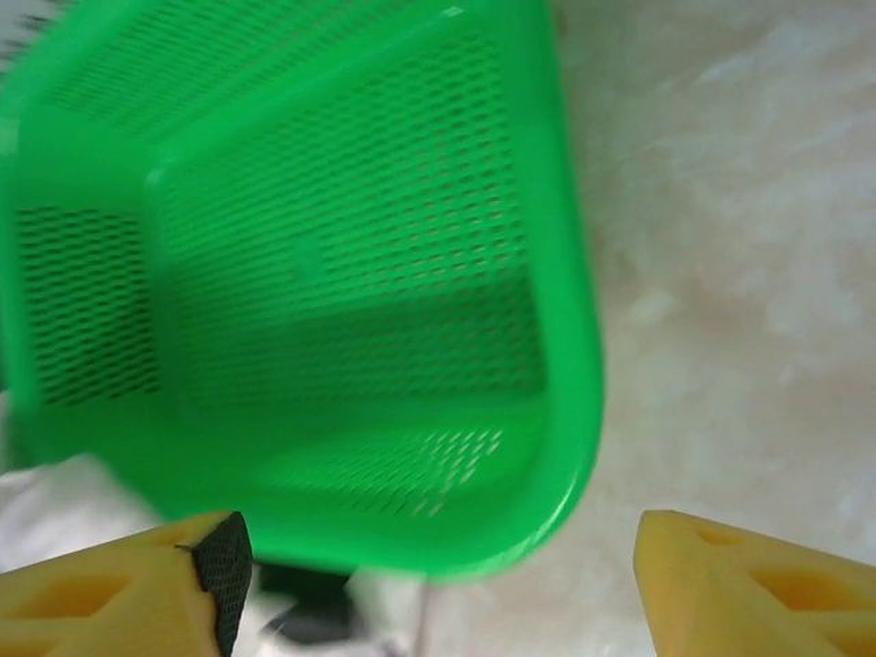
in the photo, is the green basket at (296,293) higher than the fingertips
Yes.
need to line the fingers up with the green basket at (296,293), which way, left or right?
The green basket at (296,293)? left.
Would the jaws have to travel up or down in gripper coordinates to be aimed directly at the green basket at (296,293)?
Move down.
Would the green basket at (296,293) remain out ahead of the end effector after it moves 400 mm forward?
no
